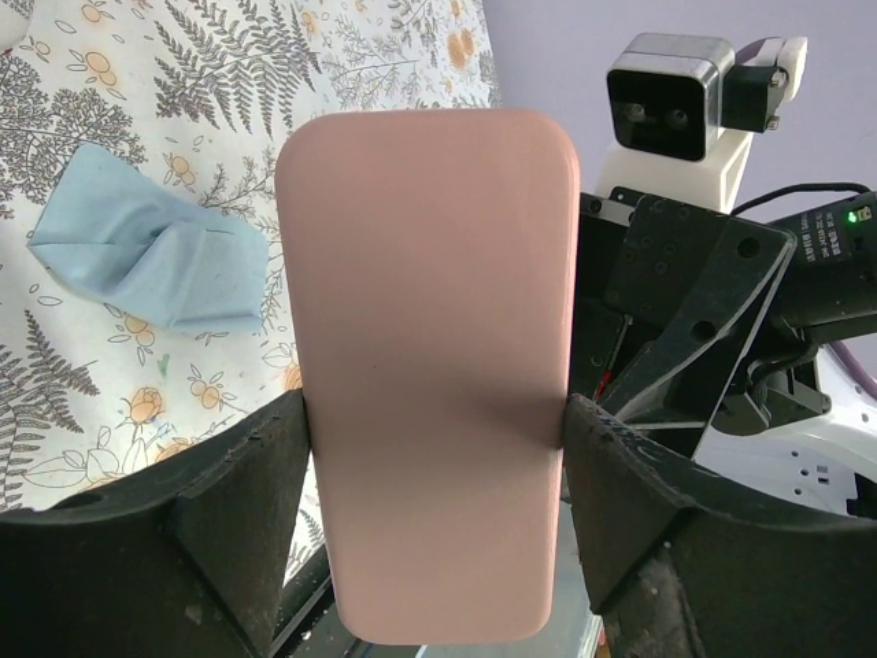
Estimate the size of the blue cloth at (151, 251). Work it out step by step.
Real span: about 12.7 cm
Opposite edges: (49, 200), (259, 306)
Apparent span = sqrt((259 - 49)^2 + (306 - 200)^2) = 235 px
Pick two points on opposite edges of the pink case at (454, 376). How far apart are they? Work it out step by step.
Real span: about 6.6 cm
Opposite edges: (303, 376), (566, 376)
Apparent span = 566 - 303 = 263 px
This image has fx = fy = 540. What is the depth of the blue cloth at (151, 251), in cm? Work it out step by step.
Distance = focal length * real span / apparent span = 540 * 12.7 / 235 = 29.2 cm
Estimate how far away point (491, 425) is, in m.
0.140
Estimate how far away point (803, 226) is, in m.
0.246
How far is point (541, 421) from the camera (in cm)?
13.9
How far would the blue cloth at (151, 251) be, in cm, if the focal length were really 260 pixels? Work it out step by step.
Distance = focal length * real span / apparent span = 260 * 12.7 / 235 = 14.1 cm
